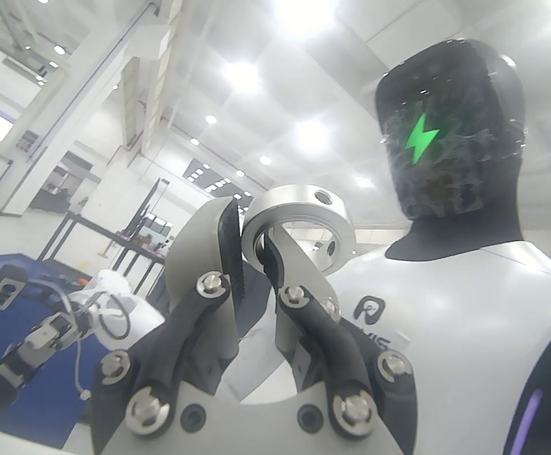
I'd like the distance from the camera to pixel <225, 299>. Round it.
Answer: ~9 cm
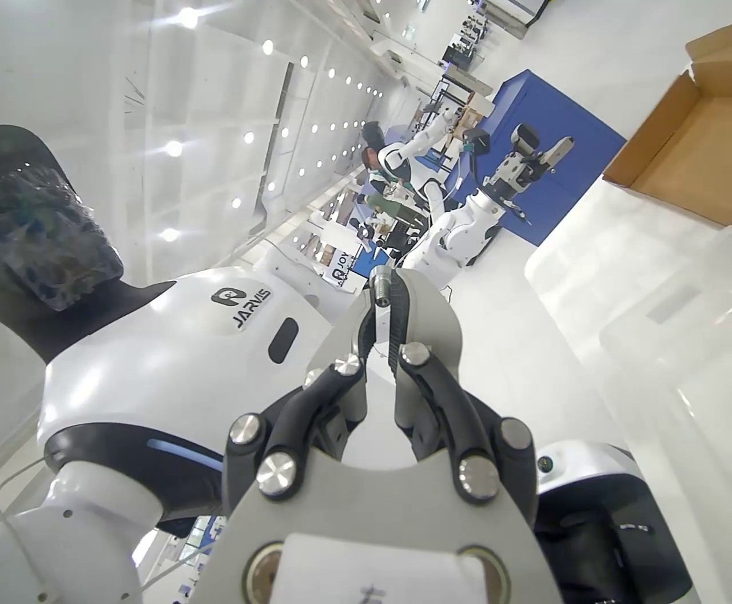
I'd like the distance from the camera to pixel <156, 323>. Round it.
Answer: ~27 cm
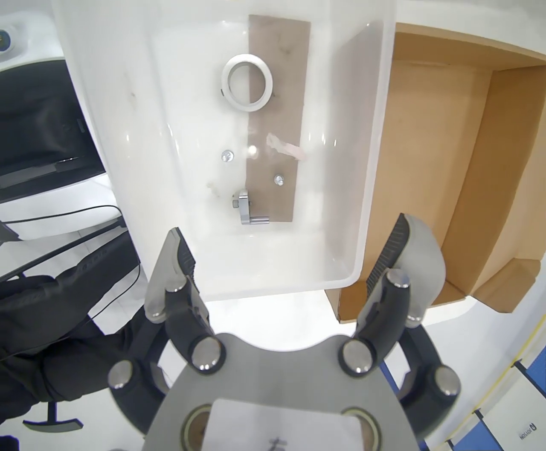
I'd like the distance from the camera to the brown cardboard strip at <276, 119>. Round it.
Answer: ~22 cm
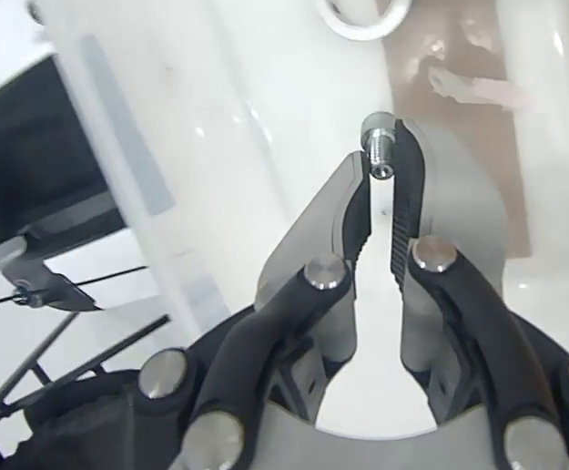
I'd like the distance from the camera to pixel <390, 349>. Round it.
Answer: ~29 cm
